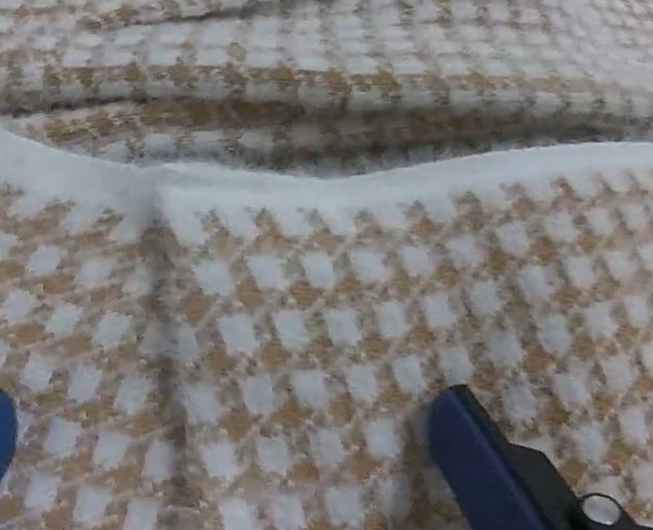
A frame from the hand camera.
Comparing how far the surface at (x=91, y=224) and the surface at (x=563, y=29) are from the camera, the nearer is the surface at (x=91, y=224).
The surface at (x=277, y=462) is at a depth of 106 mm.
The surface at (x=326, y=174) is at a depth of 142 mm.
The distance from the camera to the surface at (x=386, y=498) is 104 mm.
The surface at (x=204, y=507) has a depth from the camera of 100 mm.
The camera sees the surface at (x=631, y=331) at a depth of 115 mm.
